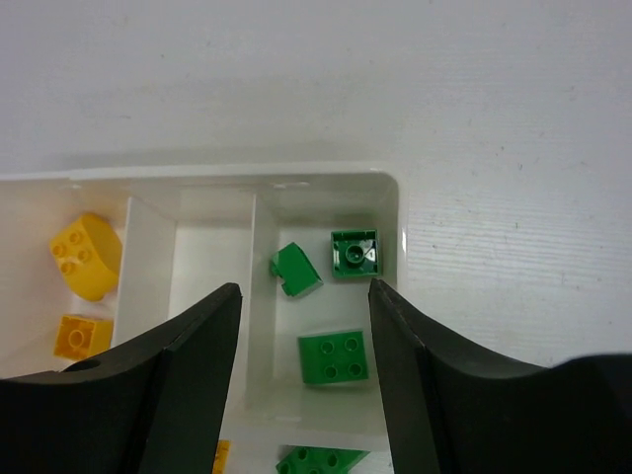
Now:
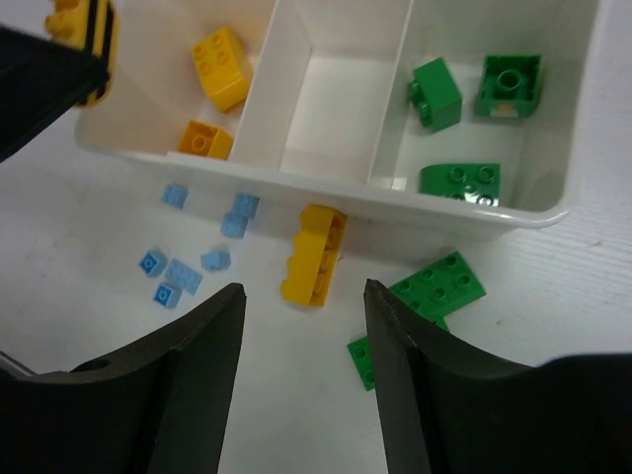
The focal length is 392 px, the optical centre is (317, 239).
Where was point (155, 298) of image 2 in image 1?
out of view
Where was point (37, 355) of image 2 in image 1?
out of view
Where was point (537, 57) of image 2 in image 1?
[373, 232]
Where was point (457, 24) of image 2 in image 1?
[302, 208]
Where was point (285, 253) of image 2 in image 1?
hidden
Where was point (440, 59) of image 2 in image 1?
[294, 244]
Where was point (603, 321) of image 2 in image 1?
hidden
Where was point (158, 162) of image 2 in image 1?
hidden
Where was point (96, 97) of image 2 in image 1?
moved
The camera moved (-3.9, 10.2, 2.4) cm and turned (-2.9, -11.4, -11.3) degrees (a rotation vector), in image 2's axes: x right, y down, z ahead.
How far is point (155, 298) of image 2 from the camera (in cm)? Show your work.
Same point in image 1: out of view, so can't triangulate
Depth ≈ 30.5 cm
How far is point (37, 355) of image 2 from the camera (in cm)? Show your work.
Same point in image 1: out of view, so can't triangulate
Depth ≈ 34.9 cm
